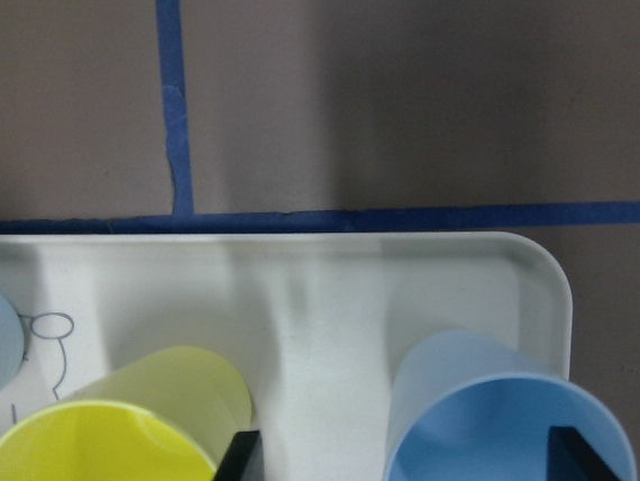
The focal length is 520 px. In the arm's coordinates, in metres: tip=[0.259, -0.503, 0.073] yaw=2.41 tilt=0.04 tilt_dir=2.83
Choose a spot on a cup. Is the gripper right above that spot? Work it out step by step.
Cup: pixel (475, 408)
Spot straight below the gripper: (401, 438)
Error right in the picture: about 0.040 m
Error up in the picture: about -0.019 m, ignoring height (the point only appears above the landing spot because of the viewpoint)
Picture right, in the arm's axes = (cos(yaw), sin(yaw)) = (cos(2.41), sin(2.41)) = (-0.744, 0.668)
Picture up, in the arm's axes = (-sin(yaw), cos(yaw)) = (-0.668, -0.744)
Move = error right * picture right + error up * picture up = 0.040 * (-0.744, 0.668) + (-0.019) * (-0.668, -0.744) = (-0.017, 0.041) m
Target = tip + move = (0.259, -0.503) + (-0.017, 0.041) = (0.242, -0.462) m
Length of the move = sqrt((-0.017)^2 + 0.041^2) = 0.044 m
Lined up (within 0.02 m)? 0.044 >= 0.02, so no
